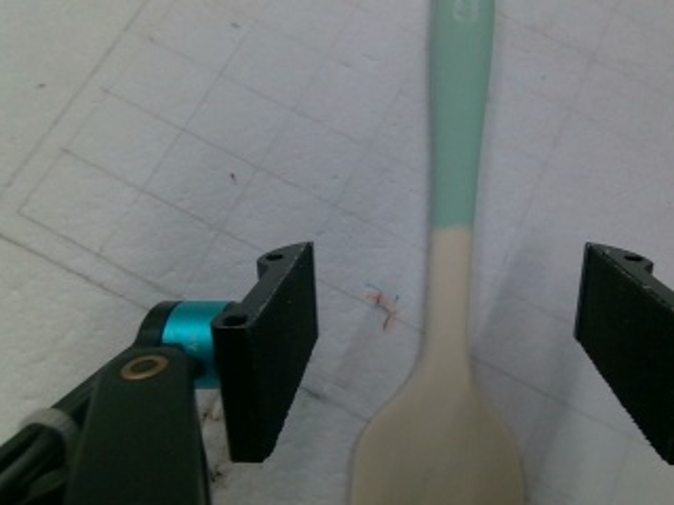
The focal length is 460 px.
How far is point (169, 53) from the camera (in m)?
0.129
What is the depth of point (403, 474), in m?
0.110
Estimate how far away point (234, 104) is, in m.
0.128
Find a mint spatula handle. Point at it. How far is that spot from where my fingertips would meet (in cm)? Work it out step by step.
Where the fingertips would meet: pixel (443, 282), depth ≈ 11.4 cm
Mint spatula handle: pixel (462, 43), depth ≈ 13.5 cm
Forward = object depth − fingertip depth = 13.5 − 11.4 = 2.1 cm
Right of the fingertips ≈ 0.8 cm
Down from the fingertips ≈ -7.0 cm
Straight-line distance = √(forward² + right² + down²) = √(2.1² + 0.8² + (-7.0)²) = 7.4 cm
